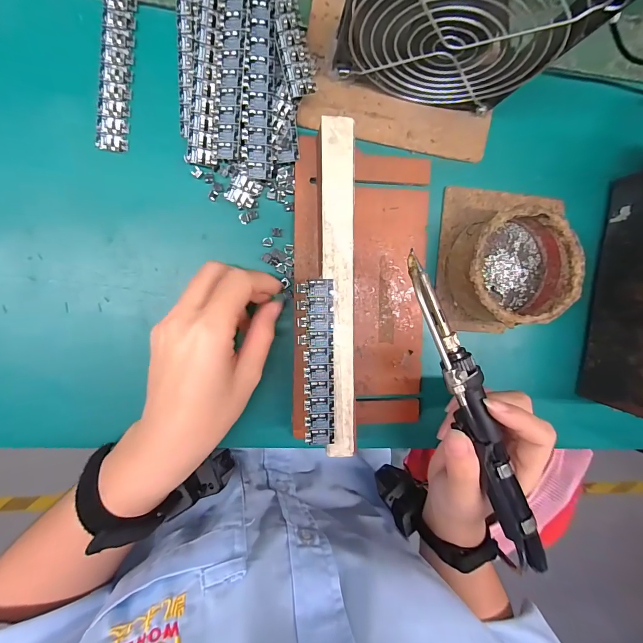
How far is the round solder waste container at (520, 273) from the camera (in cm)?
25.9
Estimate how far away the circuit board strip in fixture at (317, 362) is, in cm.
23.0
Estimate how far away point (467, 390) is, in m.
0.202
